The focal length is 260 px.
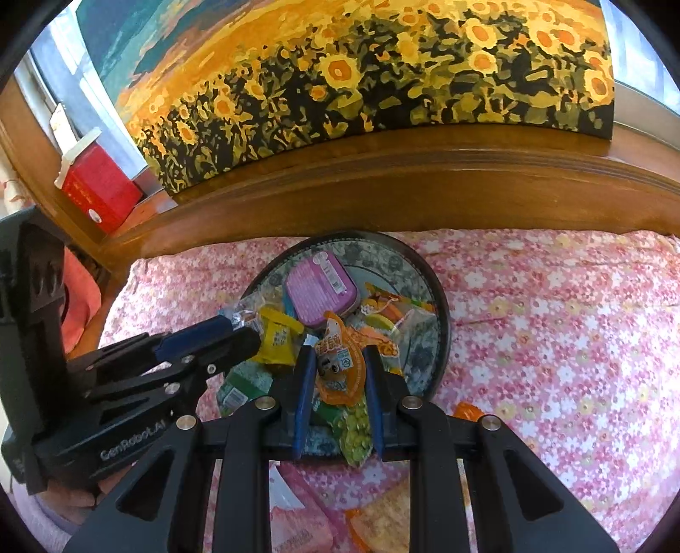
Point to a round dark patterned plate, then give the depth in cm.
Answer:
[439,323], 14.8 cm

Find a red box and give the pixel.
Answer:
(100, 194)

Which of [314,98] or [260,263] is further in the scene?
[260,263]

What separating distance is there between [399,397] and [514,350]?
0.335 feet

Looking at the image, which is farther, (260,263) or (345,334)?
(260,263)

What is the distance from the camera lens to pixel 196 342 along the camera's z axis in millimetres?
148

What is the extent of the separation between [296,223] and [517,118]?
0.664ft

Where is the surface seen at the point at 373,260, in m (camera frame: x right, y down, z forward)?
(0.025, -0.019, 0.199)

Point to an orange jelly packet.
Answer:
(341, 366)

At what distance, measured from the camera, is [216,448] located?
6.1 cm

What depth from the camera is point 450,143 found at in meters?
0.144

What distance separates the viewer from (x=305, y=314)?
18.5 cm

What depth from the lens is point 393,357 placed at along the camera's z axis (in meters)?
0.138

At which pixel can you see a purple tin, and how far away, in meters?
[321, 287], 0.189 meters

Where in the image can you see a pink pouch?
(297, 523)

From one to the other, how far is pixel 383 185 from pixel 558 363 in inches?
6.63

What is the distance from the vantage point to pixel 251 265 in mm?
244

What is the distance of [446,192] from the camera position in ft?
0.519

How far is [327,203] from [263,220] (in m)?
0.069

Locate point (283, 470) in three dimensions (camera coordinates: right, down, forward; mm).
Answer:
(-38, 123, 139)

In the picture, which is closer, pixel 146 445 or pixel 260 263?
pixel 146 445

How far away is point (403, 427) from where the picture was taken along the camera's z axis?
0.070 metres
